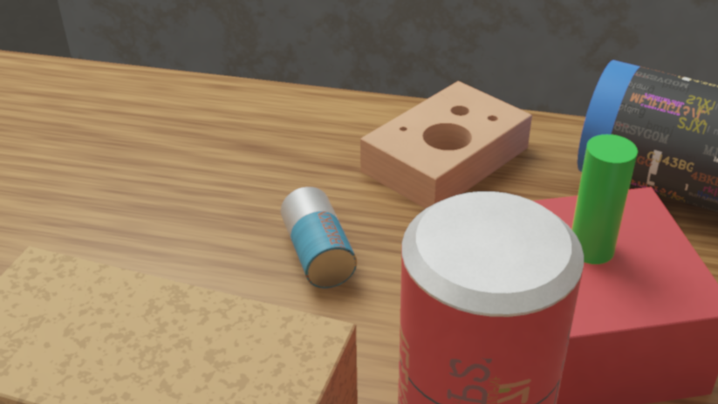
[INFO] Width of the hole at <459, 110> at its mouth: 1 cm
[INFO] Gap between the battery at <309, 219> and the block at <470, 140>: 4 cm
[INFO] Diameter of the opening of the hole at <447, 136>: 3 cm
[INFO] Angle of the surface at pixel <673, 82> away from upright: 87 degrees
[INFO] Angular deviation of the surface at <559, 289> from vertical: 45 degrees
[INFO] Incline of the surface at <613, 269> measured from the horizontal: 0 degrees
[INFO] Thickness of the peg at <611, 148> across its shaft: 2 cm
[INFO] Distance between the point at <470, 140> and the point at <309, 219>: 12 cm
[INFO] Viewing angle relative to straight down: 52 degrees
